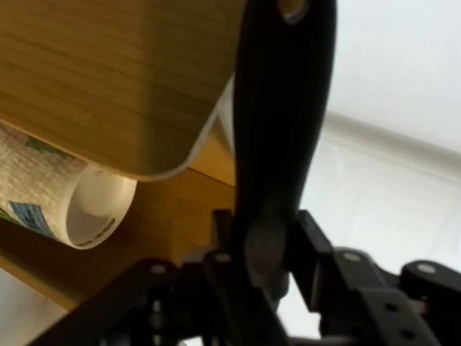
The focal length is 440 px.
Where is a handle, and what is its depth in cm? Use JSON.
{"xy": [284, 50], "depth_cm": 12.1}
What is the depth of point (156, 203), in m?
0.276
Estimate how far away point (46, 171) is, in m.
0.212
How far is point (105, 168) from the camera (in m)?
0.173
